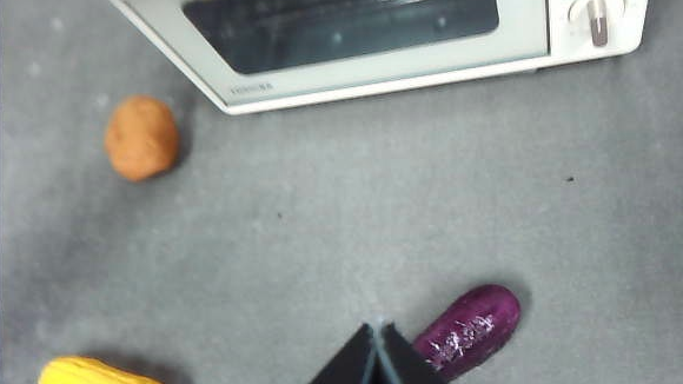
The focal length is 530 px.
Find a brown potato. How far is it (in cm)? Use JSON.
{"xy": [140, 134], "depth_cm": 50.0}
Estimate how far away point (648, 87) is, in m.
0.42
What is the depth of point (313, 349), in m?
0.42
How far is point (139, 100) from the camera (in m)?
0.52
